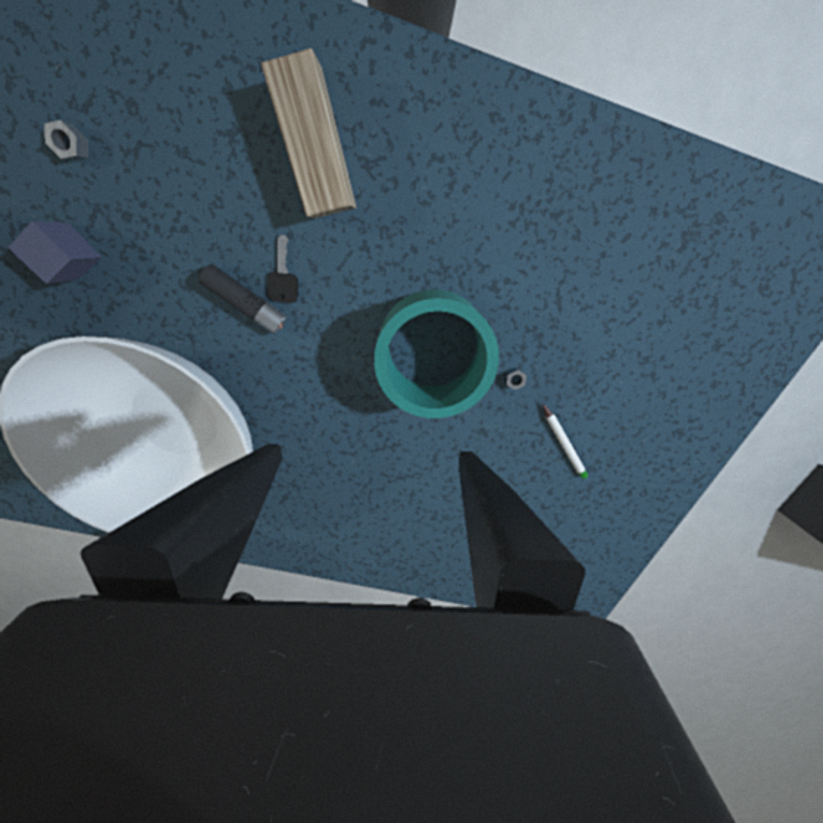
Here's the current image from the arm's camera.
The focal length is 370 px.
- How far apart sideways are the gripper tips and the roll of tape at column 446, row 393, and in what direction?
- right 4.4 cm
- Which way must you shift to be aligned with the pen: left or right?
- right
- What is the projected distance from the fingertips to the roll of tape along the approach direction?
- about 17.4 cm
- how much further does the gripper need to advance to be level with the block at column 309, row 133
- about 16.3 cm
